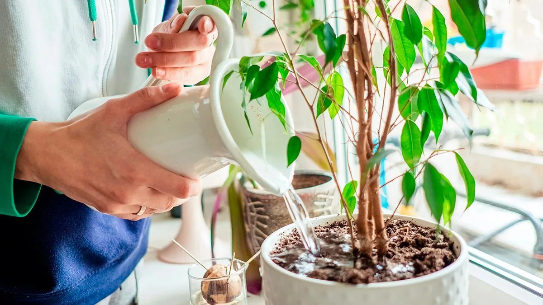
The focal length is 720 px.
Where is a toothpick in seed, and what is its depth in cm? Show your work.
Location: (189, 254)
Opposite edges: (171, 239), (207, 269)
Size in the image = sqrt((207 - 171)^2 + (269 - 239)^2) = 47 px
True size: about 5.5 cm
Distance = focal length * true size / size in the image = 720 * 5.5 / 47 = 84.3 cm
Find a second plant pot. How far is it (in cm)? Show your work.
Location: (276, 209)
Opposite edges: (245, 222), (334, 184)
Size in the image = sqrt((334 - 245)^2 + (222 - 184)^2) = 97 px
True size: about 11.5 cm
Distance = focal length * true size / size in the image = 720 * 11.5 / 97 = 85.4 cm
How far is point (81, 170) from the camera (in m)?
0.648
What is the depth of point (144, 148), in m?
0.625
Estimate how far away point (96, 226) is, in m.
0.798
